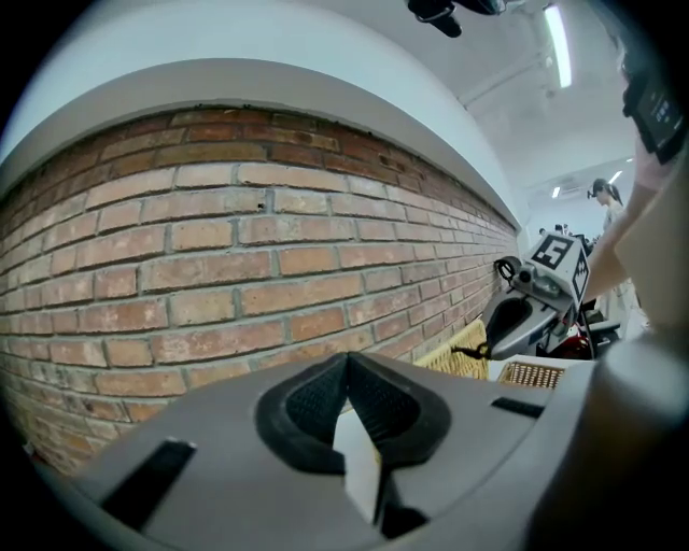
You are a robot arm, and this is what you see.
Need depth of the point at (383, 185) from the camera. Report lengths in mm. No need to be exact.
Approximately 412 millimetres.
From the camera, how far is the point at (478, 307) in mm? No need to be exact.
I'd say 659 millimetres.
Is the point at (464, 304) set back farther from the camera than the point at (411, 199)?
yes
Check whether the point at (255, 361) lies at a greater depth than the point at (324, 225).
no
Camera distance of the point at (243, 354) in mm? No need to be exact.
It's roughly 225 millimetres from the lens.
